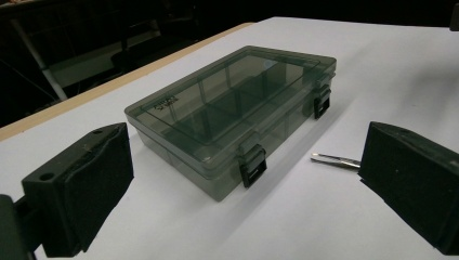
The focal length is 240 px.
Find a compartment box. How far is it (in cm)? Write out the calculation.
Pixel: (215, 121)
Endpoints: (163, 158), (333, 72)
Size in the image = √((333 - 163)² + (158 - 72)²) = 191 px
Real size ≈ 20.1 cm
Depth = focal length · real size / size in the image = 240 · 20.1 / 191 = 25.3 cm
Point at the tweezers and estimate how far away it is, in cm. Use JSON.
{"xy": [340, 161], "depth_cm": 20.3}
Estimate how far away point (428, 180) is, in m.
0.065
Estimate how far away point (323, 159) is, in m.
0.211
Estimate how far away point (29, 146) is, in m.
0.291
